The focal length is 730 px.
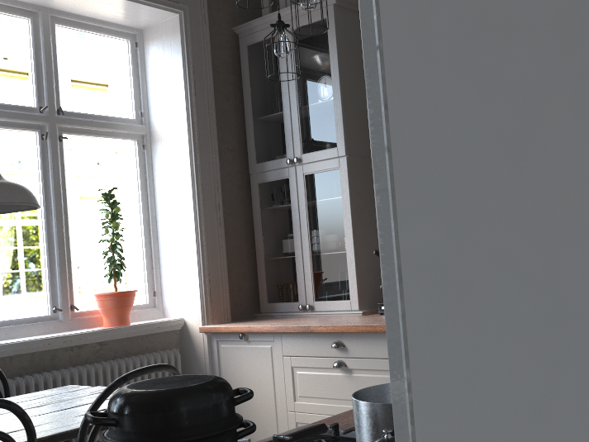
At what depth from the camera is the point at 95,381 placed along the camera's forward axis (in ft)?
13.3

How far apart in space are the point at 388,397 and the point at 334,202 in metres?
3.22

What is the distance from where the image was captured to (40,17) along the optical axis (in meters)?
4.28

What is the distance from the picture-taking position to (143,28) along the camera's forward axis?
4777mm

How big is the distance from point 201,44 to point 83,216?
171 inches

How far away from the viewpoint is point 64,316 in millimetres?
4193

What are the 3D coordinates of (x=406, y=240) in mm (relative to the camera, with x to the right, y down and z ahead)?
(63, 11, 404)

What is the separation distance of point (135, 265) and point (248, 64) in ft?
15.4

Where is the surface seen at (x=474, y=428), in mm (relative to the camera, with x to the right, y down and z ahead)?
(94, 109, 376)

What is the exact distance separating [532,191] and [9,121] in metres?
4.13

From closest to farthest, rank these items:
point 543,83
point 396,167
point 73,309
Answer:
point 543,83, point 396,167, point 73,309

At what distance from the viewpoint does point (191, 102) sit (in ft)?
14.9

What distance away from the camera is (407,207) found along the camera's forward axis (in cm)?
40

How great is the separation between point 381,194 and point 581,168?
0.16 meters

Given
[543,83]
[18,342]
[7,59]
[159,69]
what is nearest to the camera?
[543,83]

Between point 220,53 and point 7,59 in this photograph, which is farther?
point 7,59

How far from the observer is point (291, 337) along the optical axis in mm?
3950

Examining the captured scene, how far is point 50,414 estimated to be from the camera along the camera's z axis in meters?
2.59

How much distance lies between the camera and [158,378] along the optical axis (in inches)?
41.5

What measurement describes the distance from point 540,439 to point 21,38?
8.61 m

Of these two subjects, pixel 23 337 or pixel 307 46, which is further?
pixel 307 46

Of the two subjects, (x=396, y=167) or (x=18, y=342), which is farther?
(x=18, y=342)

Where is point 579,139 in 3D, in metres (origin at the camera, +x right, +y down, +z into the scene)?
(0.13, -0.04, 0.34)
